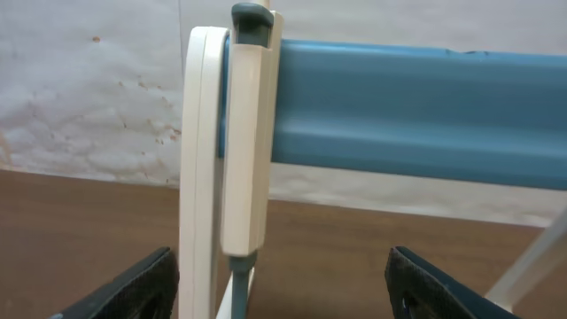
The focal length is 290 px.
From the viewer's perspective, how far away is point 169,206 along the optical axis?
47.7 cm

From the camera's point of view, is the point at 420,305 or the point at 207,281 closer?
the point at 420,305

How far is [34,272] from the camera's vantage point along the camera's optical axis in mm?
342

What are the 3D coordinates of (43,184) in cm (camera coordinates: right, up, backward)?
(-43.0, -4.3, -51.9)

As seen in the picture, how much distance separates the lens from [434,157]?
6.26 inches

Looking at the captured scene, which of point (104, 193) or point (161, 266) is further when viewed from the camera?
point (104, 193)

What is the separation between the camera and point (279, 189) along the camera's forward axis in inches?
20.18

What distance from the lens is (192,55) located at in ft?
0.538

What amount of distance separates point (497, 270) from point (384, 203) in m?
0.177

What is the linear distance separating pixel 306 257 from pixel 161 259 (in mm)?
323

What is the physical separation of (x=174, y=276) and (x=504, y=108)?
0.573 feet

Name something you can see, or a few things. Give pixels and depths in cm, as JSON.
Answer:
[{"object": "stand", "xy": [400, 115], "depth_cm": 16.0}, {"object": "pipette", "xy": [251, 133], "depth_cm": 14.6}]

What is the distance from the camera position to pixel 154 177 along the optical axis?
531 mm

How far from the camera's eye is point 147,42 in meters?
0.450

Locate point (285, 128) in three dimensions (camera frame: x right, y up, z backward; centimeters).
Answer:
(0.2, 1.9, -16.8)

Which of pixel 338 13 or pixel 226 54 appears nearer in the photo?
pixel 226 54

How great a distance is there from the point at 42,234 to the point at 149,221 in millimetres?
138

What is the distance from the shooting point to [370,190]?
19.48 inches
